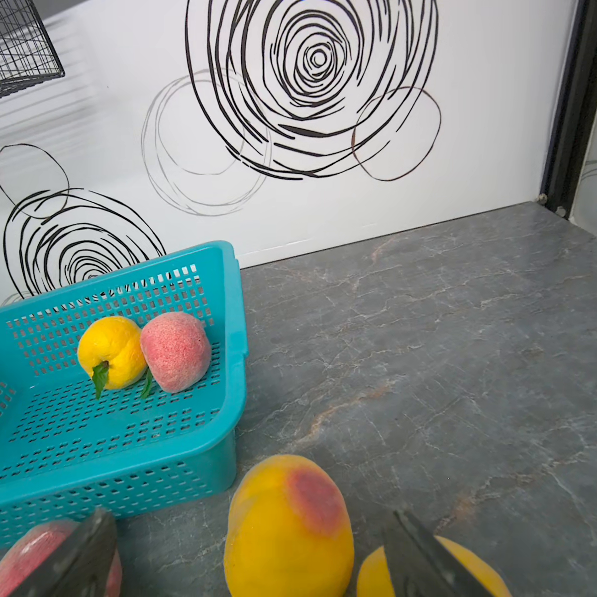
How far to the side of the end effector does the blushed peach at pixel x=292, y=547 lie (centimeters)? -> 2.0 cm to the right
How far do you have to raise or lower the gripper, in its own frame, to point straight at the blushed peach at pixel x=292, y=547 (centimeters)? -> 8.9 cm down
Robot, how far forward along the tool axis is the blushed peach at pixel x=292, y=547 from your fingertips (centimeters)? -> 3.4 cm
